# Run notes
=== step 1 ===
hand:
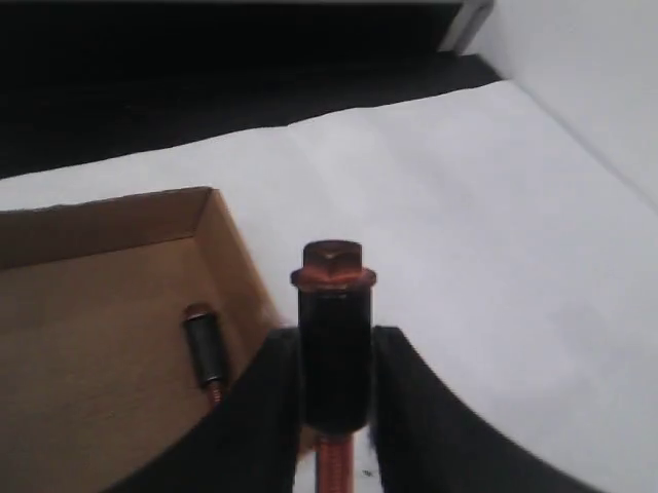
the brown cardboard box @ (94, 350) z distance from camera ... 9.6 inches.
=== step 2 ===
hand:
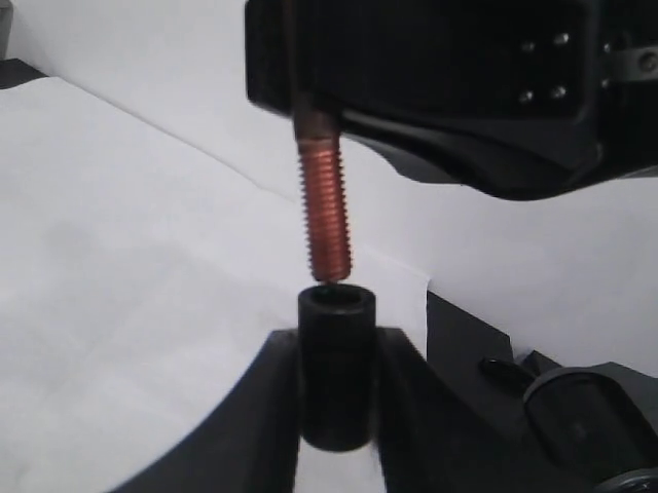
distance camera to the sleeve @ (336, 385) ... 4.1 inches.
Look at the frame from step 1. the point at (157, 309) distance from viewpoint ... 10.5 inches.
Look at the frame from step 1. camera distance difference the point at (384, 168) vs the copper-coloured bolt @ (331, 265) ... 11.9 inches.
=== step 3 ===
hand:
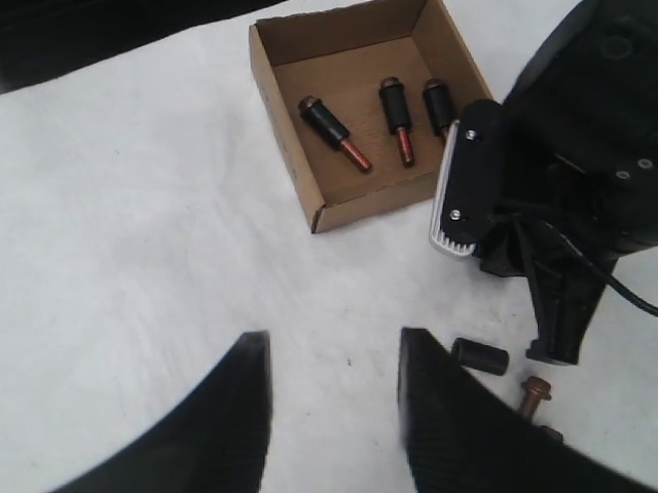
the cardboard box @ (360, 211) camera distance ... 13.7 inches.
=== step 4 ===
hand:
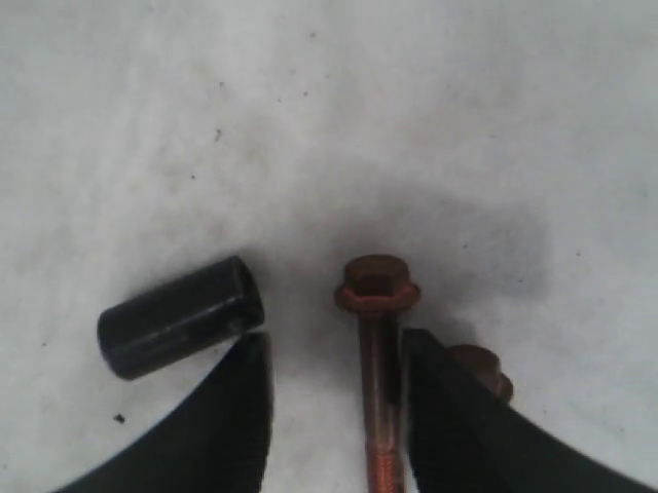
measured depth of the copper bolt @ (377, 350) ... 4.6 inches.
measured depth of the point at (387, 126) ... 4.9 inches.
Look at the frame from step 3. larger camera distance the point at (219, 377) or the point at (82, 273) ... The point at (82, 273).
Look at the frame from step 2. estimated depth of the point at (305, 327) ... 4.2 inches.
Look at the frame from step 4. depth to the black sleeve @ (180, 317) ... 4.3 inches.
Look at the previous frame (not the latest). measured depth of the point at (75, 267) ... 13.2 inches.
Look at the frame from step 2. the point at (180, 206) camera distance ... 22.9 inches.
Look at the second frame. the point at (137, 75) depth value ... 26.1 inches.
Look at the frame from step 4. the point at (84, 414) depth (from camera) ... 5.0 inches.
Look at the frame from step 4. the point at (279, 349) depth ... 5.1 inches.
